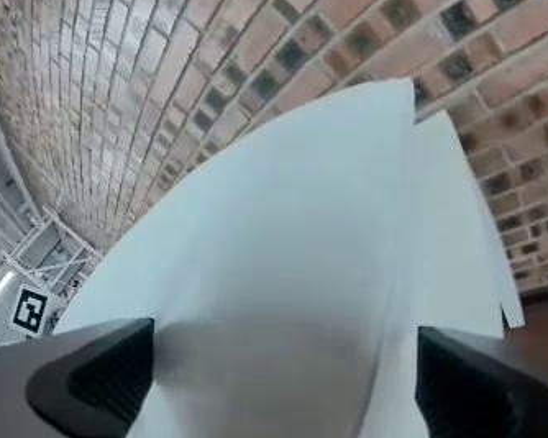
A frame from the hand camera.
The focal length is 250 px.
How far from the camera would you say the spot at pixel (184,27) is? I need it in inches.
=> The spot at pixel (184,27) sits about 15.1 in away.
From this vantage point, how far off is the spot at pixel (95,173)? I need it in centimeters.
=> Around 97.2 cm.
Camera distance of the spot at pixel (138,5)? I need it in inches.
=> I'd say 14.5 in.
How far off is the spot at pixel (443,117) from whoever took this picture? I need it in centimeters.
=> Close to 33.7 cm.
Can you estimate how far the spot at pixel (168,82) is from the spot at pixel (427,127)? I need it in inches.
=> approx 21.2 in
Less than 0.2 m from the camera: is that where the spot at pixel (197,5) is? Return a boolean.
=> false
